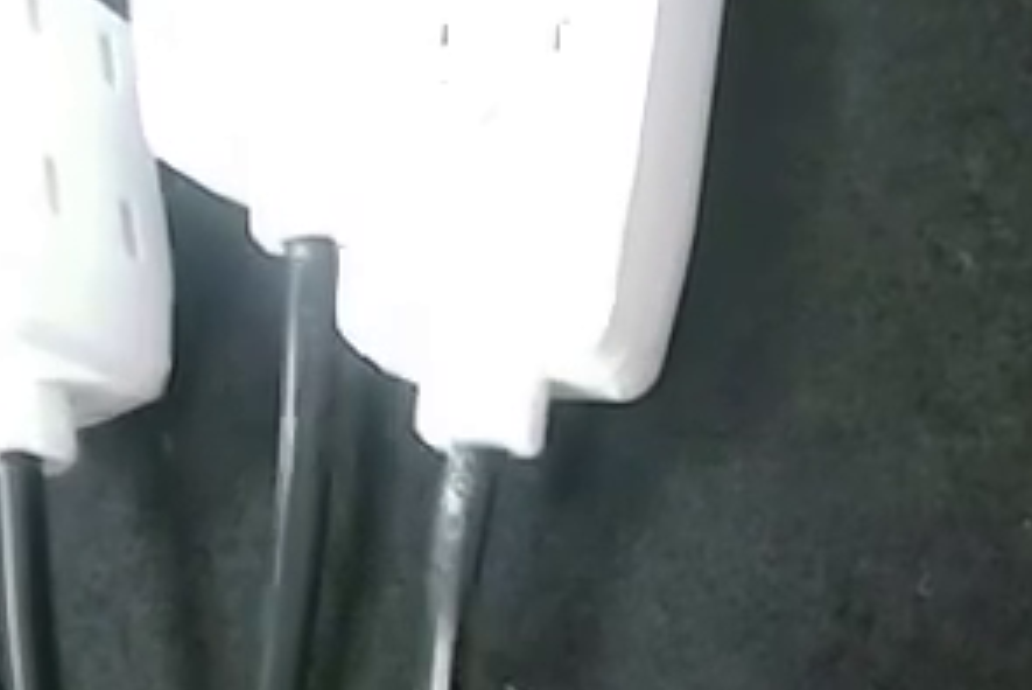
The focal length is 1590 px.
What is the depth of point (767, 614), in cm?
15.4
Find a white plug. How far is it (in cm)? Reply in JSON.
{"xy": [512, 225], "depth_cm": 14.9}
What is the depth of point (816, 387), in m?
0.156
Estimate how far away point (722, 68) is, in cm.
16.5
